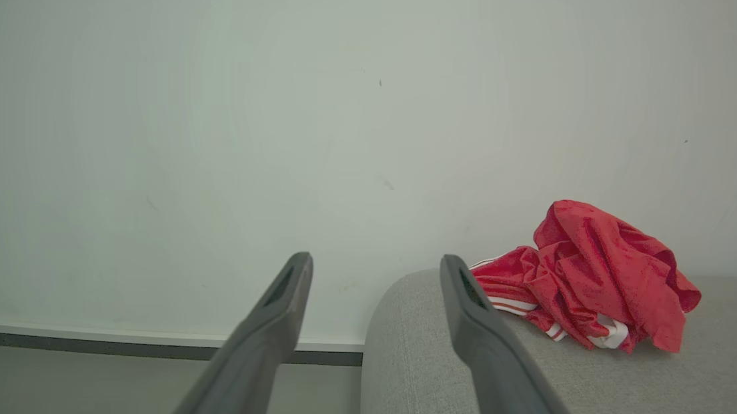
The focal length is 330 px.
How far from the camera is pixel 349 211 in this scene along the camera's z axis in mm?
608

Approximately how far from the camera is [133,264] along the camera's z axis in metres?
0.646

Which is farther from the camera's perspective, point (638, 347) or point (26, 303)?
point (26, 303)

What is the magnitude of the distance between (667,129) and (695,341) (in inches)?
16.53

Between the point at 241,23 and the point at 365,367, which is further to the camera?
the point at 241,23

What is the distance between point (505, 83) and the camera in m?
0.536

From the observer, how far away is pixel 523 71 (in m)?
0.530

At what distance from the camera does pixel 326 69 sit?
536mm

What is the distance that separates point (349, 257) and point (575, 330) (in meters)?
0.419

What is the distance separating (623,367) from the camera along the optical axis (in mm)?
267

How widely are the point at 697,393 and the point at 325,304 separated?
57.6cm

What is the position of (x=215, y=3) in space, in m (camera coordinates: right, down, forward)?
(-0.227, -0.302, 0.509)

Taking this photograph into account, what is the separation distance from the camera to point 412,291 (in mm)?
439

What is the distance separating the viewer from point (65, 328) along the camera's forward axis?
69.4cm

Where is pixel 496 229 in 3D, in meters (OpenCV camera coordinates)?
(0.245, 0.043, 0.615)

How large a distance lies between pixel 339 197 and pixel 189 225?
29.1 centimetres

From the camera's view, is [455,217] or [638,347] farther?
[455,217]

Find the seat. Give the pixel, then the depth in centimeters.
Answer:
(622, 390), 24.4 centimeters

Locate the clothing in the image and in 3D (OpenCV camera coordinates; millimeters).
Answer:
(589, 277), at (205, 64, 285)
